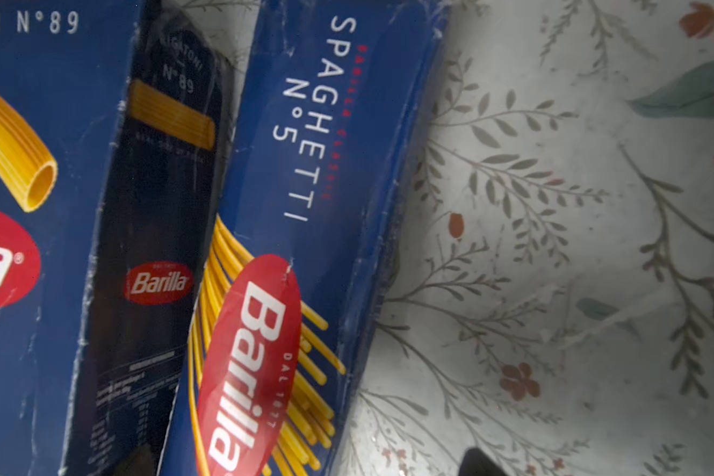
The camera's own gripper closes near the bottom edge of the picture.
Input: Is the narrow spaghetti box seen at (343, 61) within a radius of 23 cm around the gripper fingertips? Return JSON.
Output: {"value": true}
